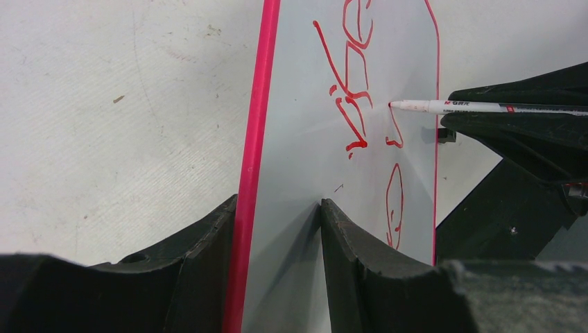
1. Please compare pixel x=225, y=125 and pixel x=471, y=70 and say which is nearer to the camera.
pixel x=225, y=125
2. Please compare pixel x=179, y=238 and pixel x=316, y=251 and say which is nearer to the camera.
pixel x=179, y=238
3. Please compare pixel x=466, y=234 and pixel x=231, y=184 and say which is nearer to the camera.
pixel x=231, y=184
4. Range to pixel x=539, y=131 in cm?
around 16.3 centimetres
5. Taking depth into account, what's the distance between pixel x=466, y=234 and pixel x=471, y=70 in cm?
around 21.6 centimetres
